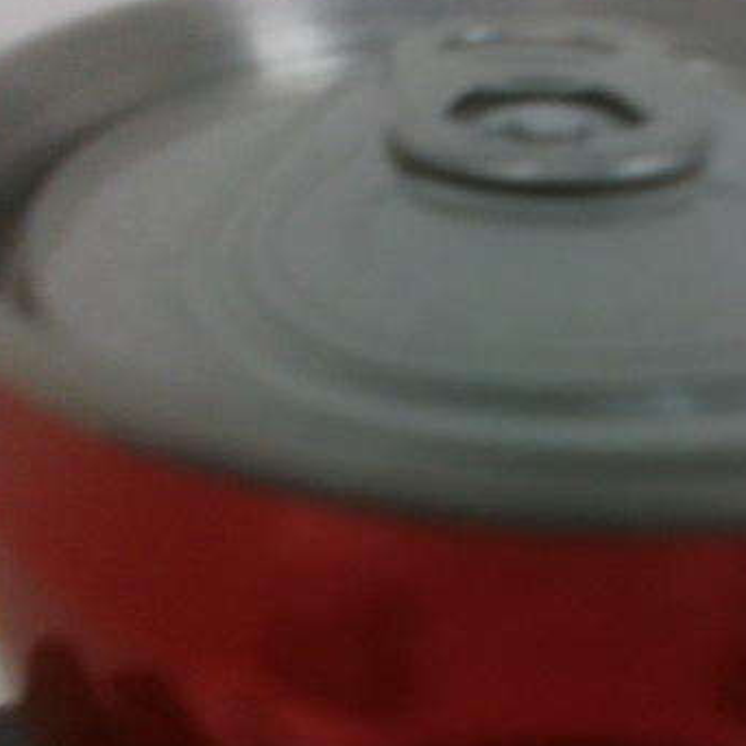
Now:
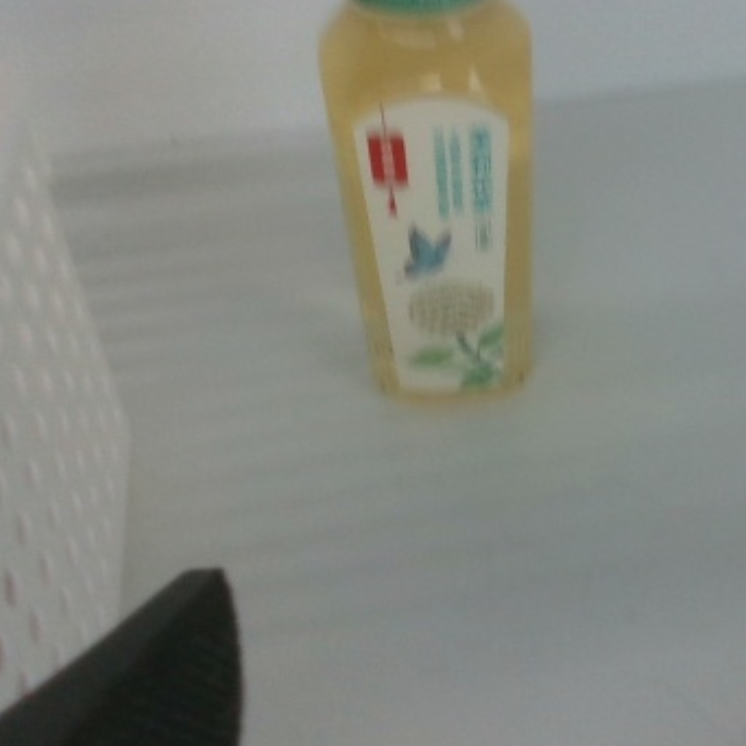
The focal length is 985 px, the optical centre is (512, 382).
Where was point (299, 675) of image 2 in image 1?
out of view
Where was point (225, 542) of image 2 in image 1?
out of view
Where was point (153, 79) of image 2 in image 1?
out of view
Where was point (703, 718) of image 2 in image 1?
out of view
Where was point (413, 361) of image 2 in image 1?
out of view
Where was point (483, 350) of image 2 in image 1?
out of view
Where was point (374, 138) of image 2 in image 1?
out of view
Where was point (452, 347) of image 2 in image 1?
out of view
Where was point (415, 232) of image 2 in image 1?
out of view
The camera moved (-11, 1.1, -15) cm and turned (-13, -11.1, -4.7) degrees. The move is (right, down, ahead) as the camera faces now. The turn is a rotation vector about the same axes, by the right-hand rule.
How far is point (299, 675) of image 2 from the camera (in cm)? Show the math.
Same point in image 1: out of view, so can't triangulate
Depth ≈ 28.6 cm
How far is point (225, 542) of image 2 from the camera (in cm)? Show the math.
Same point in image 1: out of view, so can't triangulate
Depth ≈ 32.0 cm
